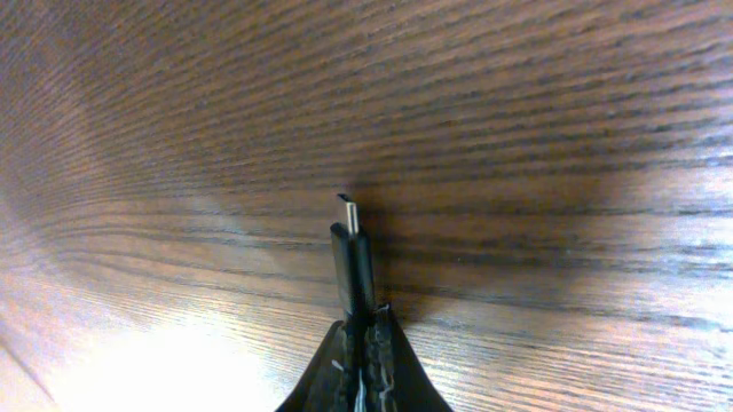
Pixel (x=678, y=363) closer than 2.9 cm to the lens? Answer yes or no.
Answer: No
Pixel (x=32, y=201) closer than 39 cm to the lens? Answer yes or no.
Answer: Yes
Pixel (x=115, y=72) closer than 5.4 cm to the lens? Answer yes or no.
Answer: No
Pixel (x=149, y=370) closer than 60 cm to the lens? Answer yes or no.
Answer: Yes
Pixel (x=192, y=25) closer than 3.4 cm to the lens? Answer yes or no.
Answer: No
Pixel (x=544, y=101) closer than 3 cm to the lens? Answer yes or no.
Answer: No
I want to know how far pixel (x=479, y=156) is from the camera. Reply in plain English.
Answer: 6.3 cm.
Pixel (x=479, y=156) and pixel (x=32, y=201): distance? Reply in plain English.
Answer: Just about 23.9 cm.
